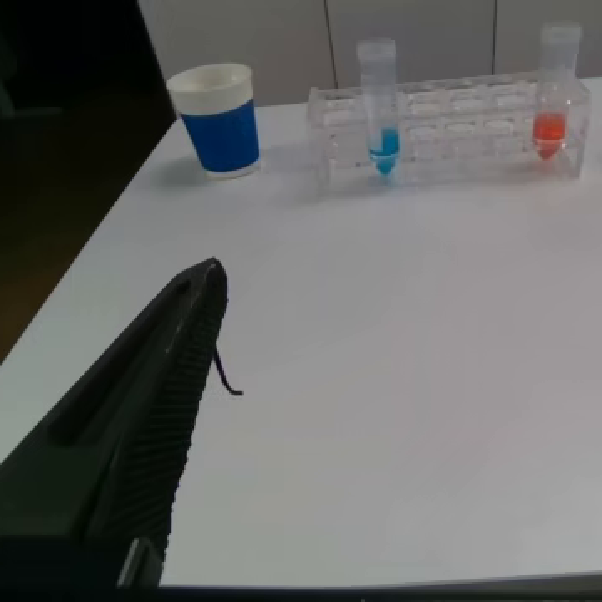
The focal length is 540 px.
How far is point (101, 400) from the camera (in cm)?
8.0
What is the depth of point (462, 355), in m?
0.334
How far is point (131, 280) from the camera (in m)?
0.422
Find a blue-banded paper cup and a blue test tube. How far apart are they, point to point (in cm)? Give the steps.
Blue-banded paper cup: at (211, 91), depth ≈ 47.4 cm
Blue test tube: at (375, 49), depth ≈ 43.5 cm
Offset across the image ≈ 14.6 cm
Depth offset = 47.4 − 43.5 = 3.9 cm
Distance = √(offset across the image² + depth offset²) = √(14.6² + 3.9²) = 15.1 cm
